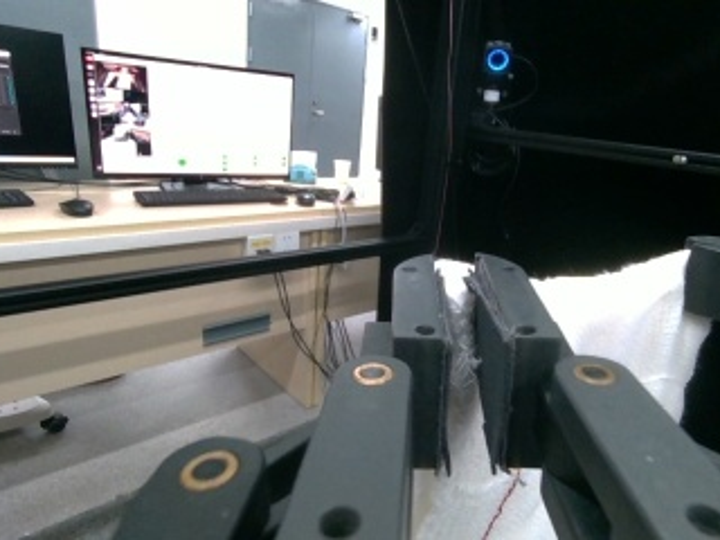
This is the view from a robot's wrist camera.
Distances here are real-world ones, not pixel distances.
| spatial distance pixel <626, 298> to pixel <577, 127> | 3.8 feet |
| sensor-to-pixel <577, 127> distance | 3.8 feet |
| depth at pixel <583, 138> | 3.8 feet |
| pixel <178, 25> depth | 11.7 feet |
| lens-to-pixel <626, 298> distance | 0.5 feet |
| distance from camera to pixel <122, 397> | 6.0 feet |
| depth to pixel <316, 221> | 5.1 feet |
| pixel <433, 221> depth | 4.6 feet |
